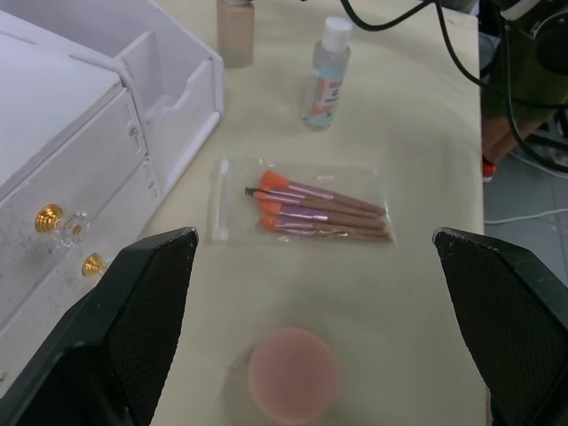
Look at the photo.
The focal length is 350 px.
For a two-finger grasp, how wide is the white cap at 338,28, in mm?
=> 22 mm.
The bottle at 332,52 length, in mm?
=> 102 mm.
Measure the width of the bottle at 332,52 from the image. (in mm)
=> 27 mm.
